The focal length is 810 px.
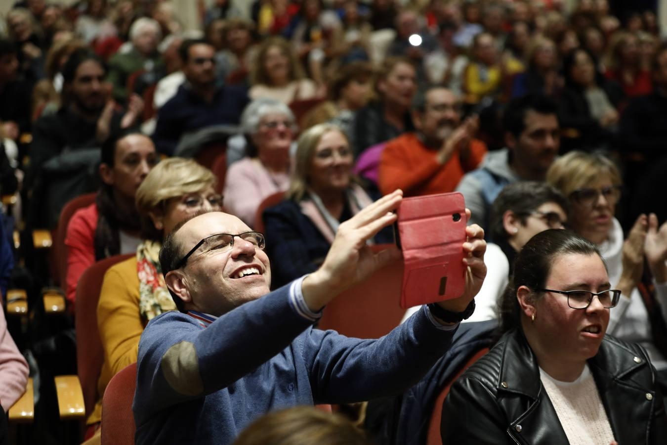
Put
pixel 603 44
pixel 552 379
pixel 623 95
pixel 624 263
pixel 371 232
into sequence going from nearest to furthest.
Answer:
pixel 371 232, pixel 552 379, pixel 624 263, pixel 623 95, pixel 603 44

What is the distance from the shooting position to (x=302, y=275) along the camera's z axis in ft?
8.75

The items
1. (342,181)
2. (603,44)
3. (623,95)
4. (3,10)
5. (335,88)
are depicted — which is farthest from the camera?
(3,10)

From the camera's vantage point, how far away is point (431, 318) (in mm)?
1322

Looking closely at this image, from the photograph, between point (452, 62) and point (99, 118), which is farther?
point (452, 62)

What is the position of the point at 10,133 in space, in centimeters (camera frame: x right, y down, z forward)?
(-177, -49, 447)

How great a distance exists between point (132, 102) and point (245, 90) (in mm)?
853

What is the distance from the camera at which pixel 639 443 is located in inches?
66.0

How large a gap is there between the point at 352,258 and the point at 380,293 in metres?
1.33

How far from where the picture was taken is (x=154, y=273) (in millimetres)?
2129

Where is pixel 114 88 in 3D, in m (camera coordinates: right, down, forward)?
(-1.54, -0.94, 5.73)

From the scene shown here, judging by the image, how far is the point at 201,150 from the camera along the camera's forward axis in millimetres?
3951

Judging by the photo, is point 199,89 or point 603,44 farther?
point 603,44

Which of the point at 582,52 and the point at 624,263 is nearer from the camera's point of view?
the point at 624,263

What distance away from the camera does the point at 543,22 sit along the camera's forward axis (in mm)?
8016

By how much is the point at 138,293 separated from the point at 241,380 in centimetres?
72

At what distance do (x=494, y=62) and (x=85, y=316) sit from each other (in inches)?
210

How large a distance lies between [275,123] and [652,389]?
7.35 ft

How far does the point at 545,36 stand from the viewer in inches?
275

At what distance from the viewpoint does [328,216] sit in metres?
2.92

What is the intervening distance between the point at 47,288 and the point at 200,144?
1.22 m

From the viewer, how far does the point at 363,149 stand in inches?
167

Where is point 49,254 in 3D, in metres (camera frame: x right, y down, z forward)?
(-1.11, 0.13, 3.19)
